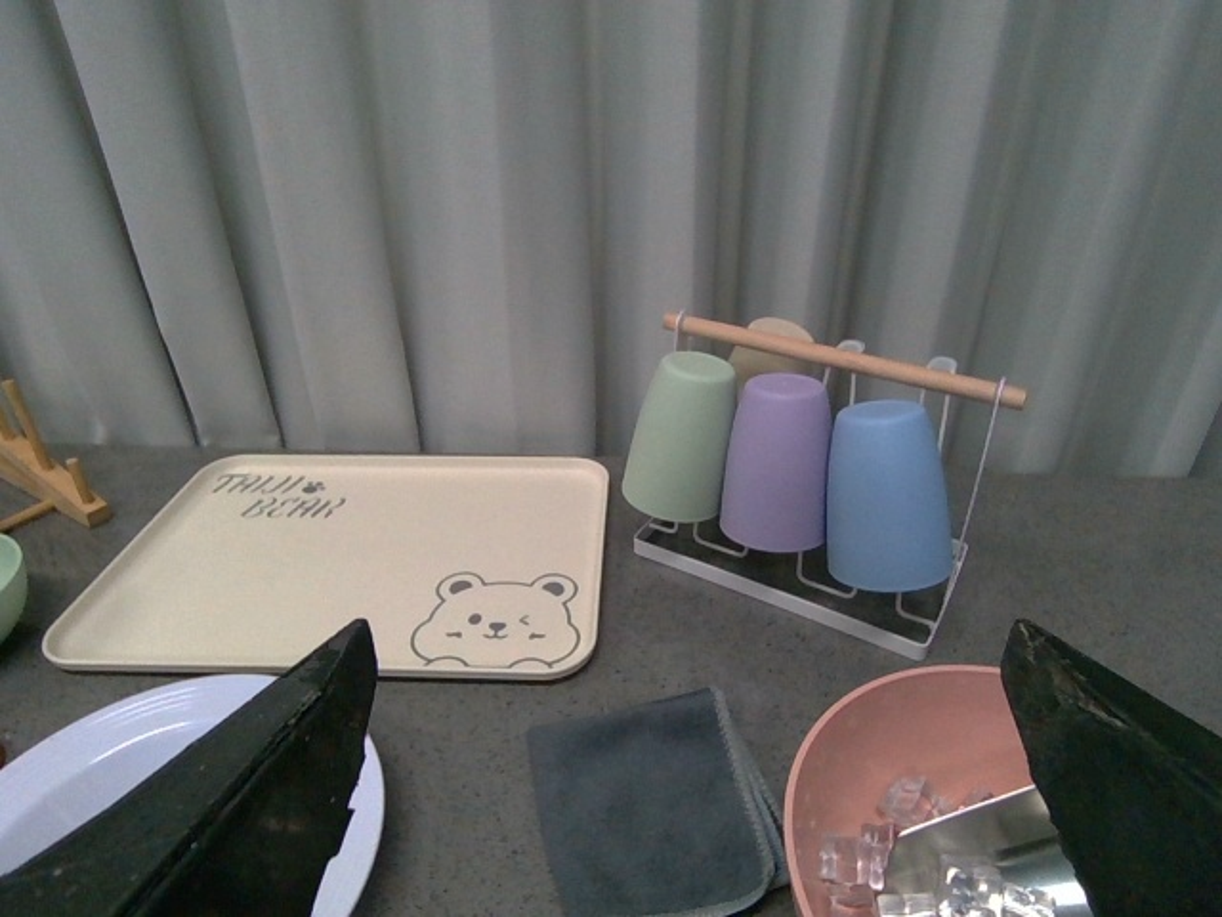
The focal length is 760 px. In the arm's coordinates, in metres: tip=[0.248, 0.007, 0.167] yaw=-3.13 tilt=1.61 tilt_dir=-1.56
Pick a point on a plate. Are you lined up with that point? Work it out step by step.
Plate: at (52, 788)
Where the gripper would land if it went straight down: below the picture
Offset right in the picture: about -0.312 m
Offset up in the picture: about 0.195 m
Picture right, in the arm's axes = (cos(yaw), sin(yaw)) = (cos(-3.13), sin(-3.13)) = (-1.000, -0.012)
Picture up, in the arm's axes = (-sin(yaw), cos(yaw)) = (0.012, -1.000)
Move = offset right * picture right + offset up * picture up = -0.312 * (-1.000, -0.012) + 0.195 * (0.012, -1.000) = (0.314, -0.191) m
Goal = tip + move = (0.248, 0.007) + (0.314, -0.191) = (0.562, -0.184) m
Distance to move = sqrt(0.314^2 + (-0.191)^2) = 0.368 m
Lined up (within 0.02 m)? 0.368 >= 0.02, so no
